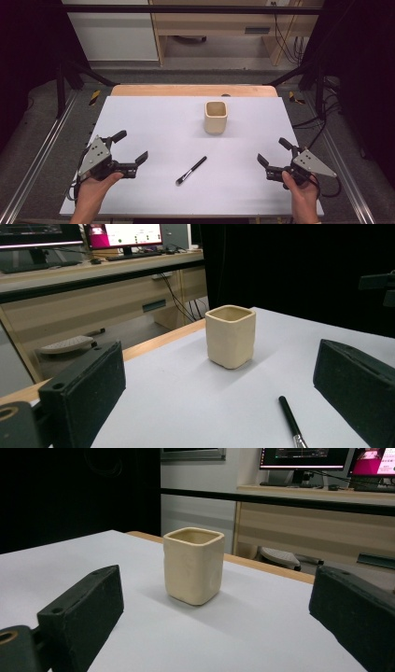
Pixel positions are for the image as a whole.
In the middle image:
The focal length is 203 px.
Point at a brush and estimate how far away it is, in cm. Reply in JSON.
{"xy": [291, 420], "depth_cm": 28.2}
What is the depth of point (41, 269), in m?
1.277
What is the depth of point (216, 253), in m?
1.431
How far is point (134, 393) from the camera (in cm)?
37.1
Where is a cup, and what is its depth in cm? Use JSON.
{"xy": [231, 336], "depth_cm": 37.1}
